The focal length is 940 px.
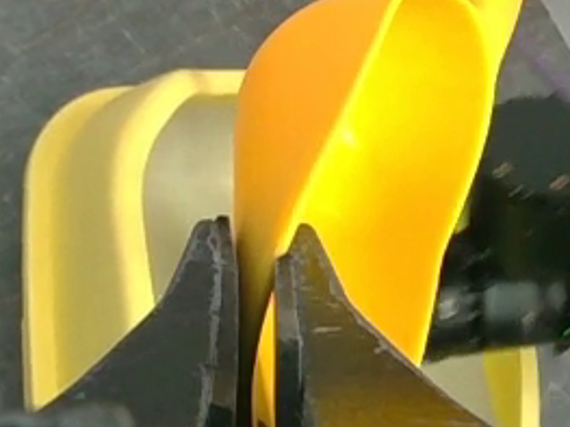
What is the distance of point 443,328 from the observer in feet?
1.385

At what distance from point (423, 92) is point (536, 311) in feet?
0.771

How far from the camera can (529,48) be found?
2.864 feet

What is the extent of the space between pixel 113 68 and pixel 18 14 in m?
0.071

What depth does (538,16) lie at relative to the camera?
0.890 m

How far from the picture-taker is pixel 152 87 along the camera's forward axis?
44.1cm

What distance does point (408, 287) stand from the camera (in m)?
0.190

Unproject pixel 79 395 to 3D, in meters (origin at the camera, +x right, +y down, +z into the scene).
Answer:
(-0.018, 0.016, 0.083)

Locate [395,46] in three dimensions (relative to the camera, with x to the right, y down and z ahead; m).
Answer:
(0.024, -0.036, 0.199)

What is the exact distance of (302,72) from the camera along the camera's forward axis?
167 mm

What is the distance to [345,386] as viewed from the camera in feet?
0.279

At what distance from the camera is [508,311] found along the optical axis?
1.363ft

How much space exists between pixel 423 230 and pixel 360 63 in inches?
1.96

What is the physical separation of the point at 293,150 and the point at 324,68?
0.022m

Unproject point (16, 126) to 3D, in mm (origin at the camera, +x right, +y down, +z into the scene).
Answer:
(-164, -54, 568)

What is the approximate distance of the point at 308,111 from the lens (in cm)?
15.7
